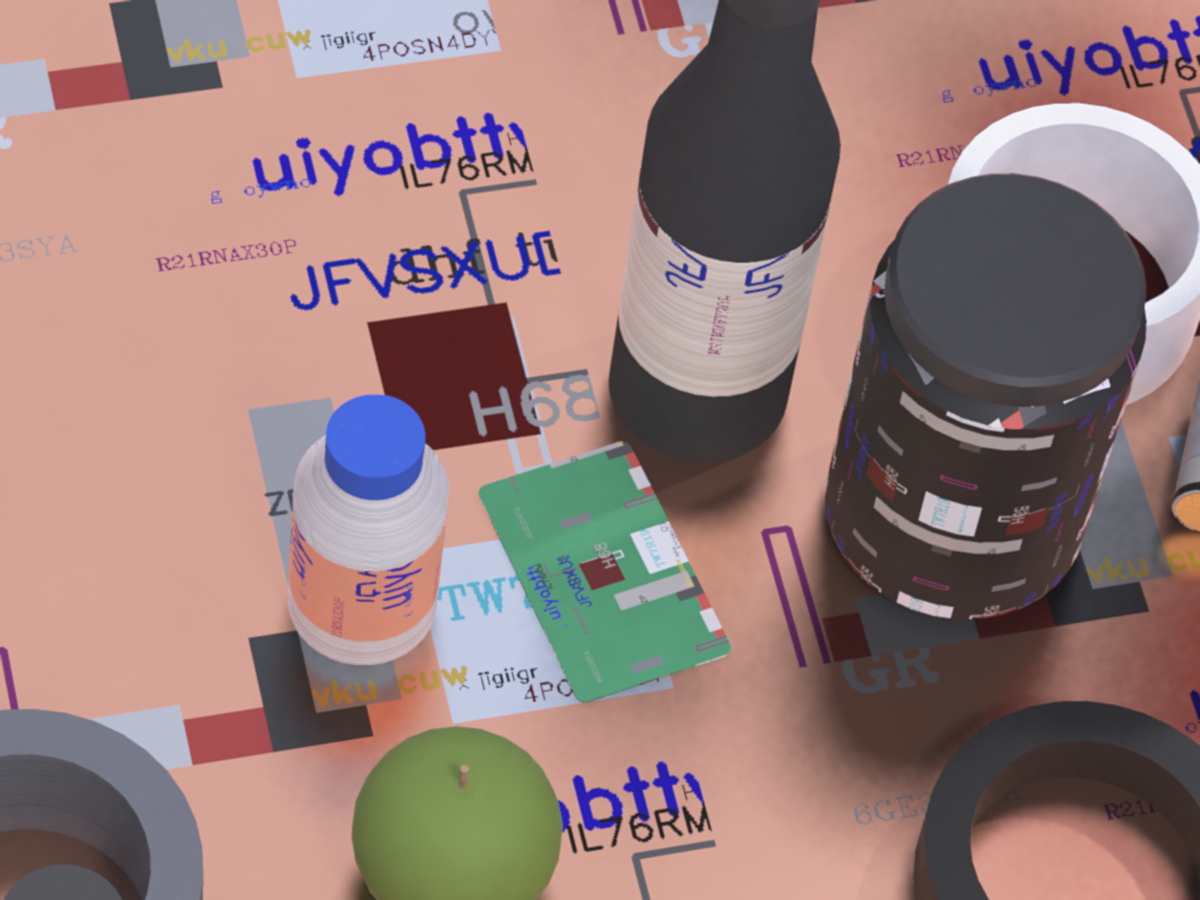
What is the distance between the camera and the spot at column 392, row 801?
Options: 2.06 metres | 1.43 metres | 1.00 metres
1.43 metres
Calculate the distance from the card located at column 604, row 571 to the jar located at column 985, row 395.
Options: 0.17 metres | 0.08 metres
0.17 metres
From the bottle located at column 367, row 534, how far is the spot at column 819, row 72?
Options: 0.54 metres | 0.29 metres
0.29 metres
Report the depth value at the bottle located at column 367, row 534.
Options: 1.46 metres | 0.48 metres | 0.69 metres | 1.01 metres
1.46 metres
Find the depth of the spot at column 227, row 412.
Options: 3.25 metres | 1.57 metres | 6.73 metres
1.57 metres
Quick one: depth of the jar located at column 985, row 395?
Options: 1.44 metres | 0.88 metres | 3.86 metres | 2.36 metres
1.44 metres
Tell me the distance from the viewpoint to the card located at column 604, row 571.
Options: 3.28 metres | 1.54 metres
1.54 metres
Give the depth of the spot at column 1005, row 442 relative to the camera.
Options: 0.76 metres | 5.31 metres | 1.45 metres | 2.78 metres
1.45 metres
